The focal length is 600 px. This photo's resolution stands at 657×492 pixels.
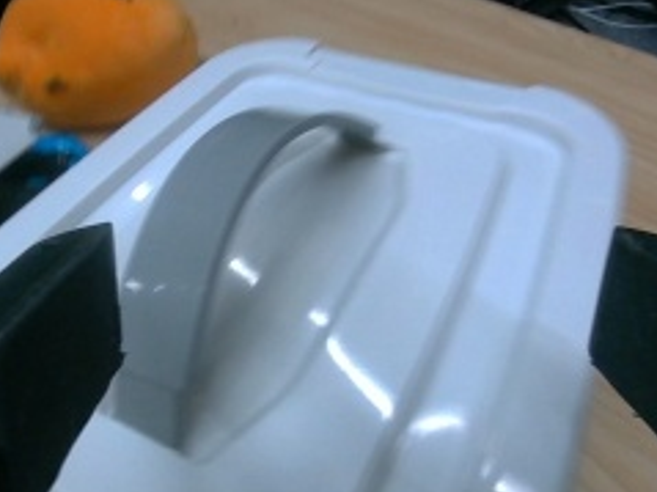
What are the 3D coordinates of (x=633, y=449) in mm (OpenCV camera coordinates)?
(133, 89, 271)

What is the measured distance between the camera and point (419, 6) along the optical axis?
23.25 inches

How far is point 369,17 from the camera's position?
1.881 ft

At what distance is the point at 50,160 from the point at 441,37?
36.7 centimetres

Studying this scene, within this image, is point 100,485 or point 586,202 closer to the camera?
point 100,485

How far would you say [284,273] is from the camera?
168mm

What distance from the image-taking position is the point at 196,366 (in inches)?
5.15

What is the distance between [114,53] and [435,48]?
28.0cm

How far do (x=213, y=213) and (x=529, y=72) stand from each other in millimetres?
430

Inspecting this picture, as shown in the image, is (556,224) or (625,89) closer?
(556,224)

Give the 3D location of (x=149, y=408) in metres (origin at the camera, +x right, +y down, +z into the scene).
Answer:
(-0.041, 0.037, 0.135)

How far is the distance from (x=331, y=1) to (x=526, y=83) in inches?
9.00

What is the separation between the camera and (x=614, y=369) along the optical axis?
9.5 centimetres

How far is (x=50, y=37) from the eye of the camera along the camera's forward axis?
1.279 feet

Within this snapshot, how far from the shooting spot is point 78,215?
195 mm

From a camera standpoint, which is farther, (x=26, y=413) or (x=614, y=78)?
(x=614, y=78)

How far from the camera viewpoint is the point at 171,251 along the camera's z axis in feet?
0.442

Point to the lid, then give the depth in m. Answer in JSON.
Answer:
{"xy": [482, 243], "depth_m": 0.181}
